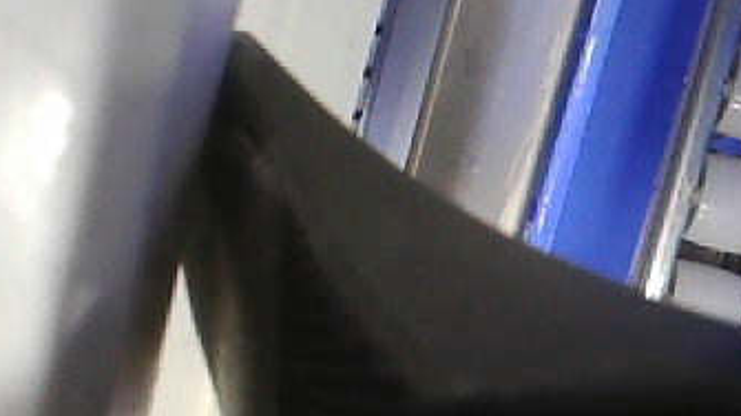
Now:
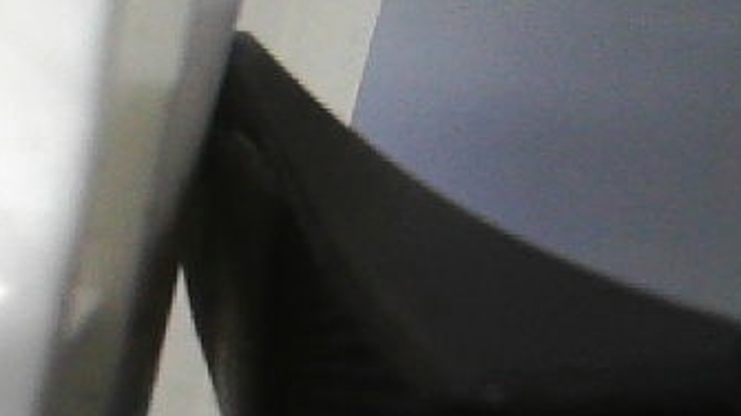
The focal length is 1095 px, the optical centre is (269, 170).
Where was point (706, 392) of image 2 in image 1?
[703, 391]
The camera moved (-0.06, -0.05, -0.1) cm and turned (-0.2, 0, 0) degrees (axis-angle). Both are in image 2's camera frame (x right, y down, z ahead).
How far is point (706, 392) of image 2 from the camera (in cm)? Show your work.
In image 1: (703, 391)
Lens distortion: small
Without the rotation = (703, 391) rotated by (0.2, 0, 0) degrees = (703, 387)
Parallax in y = 387 - 392 = -5 px, too small to triangulate
Depth by eye ~ 6.1 cm
